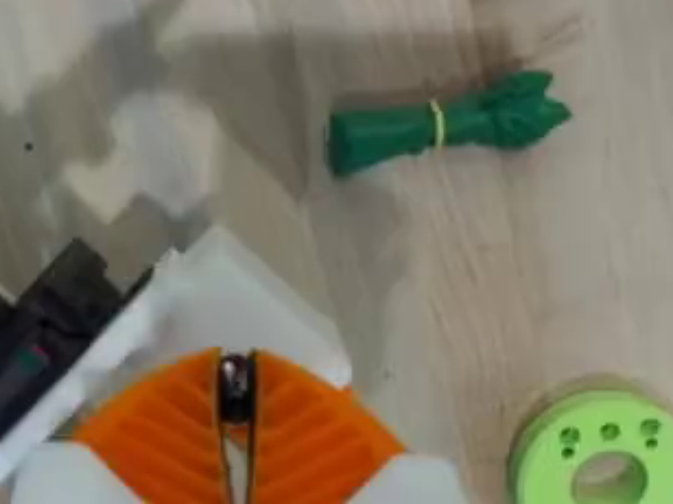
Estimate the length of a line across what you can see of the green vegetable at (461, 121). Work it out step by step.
Real size ~ 9.8 cm
Opposite edges: (327, 150), (560, 100)
Size in pixels = sqrt((560 - 327)**2 + (150 - 100)**2) = 238 px
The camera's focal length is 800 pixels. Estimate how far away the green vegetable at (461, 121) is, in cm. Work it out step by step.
Distance from the camera = focal length * real size / size in pixels = 800 * 9.8 / 238 = 32.9 cm
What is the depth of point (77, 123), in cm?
36.8
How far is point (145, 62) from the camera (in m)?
0.36
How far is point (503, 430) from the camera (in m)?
0.41
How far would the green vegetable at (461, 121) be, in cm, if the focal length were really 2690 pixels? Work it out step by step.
Distance from the camera = focal length * real size / size in pixels = 2690 * 9.8 / 238 = 110.8 cm
